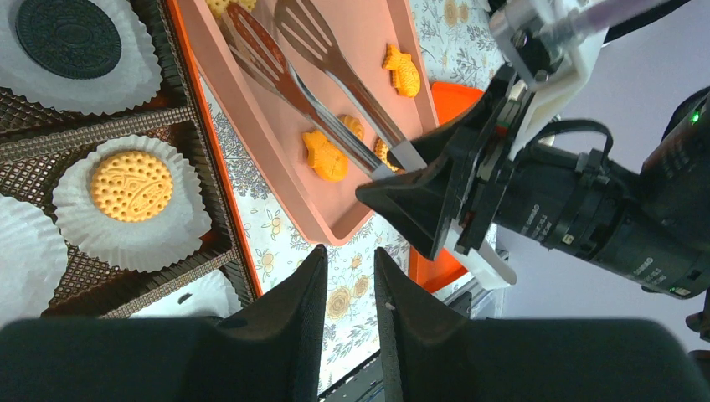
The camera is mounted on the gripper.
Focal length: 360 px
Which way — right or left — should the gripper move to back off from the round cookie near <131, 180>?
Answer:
right
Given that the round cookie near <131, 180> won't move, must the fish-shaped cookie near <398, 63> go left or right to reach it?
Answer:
left
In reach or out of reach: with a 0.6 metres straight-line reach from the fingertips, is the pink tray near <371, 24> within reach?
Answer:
yes
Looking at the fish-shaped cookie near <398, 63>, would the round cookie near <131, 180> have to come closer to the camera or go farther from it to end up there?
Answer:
farther
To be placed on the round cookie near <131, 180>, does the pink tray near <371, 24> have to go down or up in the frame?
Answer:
down
